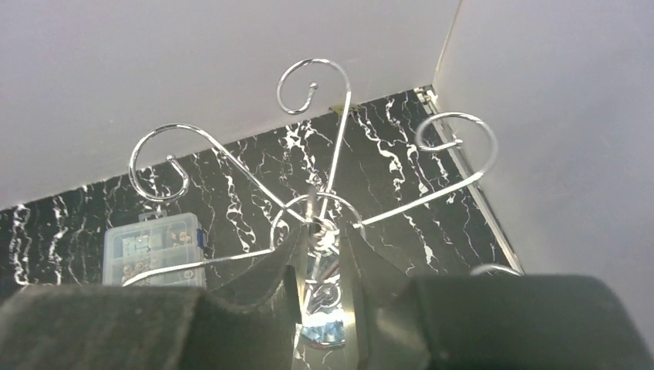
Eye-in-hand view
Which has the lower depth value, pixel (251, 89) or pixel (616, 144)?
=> pixel (616, 144)
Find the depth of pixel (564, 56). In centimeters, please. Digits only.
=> 35.3
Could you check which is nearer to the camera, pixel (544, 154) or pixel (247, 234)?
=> pixel (544, 154)
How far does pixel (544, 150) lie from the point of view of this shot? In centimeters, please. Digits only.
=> 41.6
